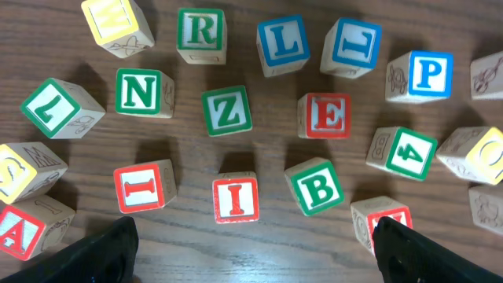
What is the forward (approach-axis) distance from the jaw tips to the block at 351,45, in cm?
11.1 centimetres.

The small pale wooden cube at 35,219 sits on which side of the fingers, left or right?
Left.

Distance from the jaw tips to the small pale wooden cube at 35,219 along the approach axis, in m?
0.057 metres.

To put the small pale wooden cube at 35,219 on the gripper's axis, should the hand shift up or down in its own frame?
Down.

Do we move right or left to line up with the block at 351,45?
Right.

